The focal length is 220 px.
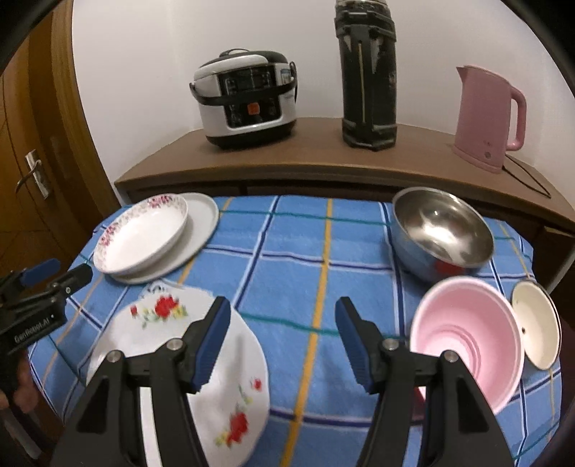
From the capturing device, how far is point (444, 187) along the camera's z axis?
27.6 centimetres

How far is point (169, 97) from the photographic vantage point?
1.798ft

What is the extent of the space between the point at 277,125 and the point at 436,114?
0.544 metres

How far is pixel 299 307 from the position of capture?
201 mm

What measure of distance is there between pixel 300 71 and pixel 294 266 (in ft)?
2.019

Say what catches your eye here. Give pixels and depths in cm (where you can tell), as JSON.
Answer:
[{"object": "steel bowl", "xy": [442, 234], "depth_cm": 21.5}, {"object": "red-flowered plate", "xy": [216, 377]}, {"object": "blue checked cloth", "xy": [288, 259], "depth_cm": 24.5}, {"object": "small cream bowl", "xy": [536, 323]}, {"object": "pink bowl", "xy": [467, 341]}]

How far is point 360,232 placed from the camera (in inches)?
10.36

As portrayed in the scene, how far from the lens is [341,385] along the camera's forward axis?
0.144 m

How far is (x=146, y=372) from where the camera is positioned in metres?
0.063

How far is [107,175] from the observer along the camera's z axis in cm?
40.9

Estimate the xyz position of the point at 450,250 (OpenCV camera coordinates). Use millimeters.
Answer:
(199, 5, 203)

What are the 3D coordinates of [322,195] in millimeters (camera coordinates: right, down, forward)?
(69, -84, 354)

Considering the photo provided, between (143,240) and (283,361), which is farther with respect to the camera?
(143,240)

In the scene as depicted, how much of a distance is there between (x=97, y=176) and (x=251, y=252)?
1.512ft

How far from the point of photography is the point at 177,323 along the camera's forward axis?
18.3 cm

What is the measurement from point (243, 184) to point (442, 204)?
0.320 m

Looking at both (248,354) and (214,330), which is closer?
(214,330)

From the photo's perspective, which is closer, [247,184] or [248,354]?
[248,354]
